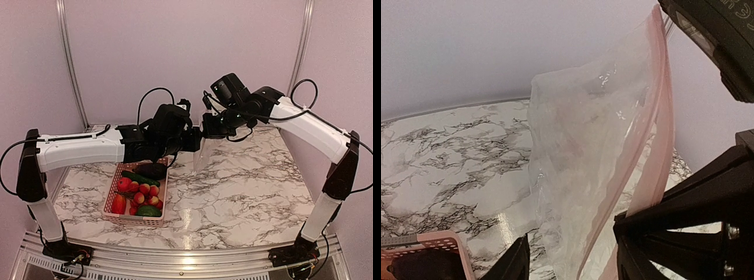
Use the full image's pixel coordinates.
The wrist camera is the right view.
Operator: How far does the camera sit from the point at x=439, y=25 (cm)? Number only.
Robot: 31
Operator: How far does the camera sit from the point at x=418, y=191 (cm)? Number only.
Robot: 30
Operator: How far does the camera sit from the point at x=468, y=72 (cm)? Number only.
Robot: 43
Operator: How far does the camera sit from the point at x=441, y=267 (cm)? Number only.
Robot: 19
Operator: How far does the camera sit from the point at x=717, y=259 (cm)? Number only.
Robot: 6
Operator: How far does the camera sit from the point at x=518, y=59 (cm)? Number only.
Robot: 47
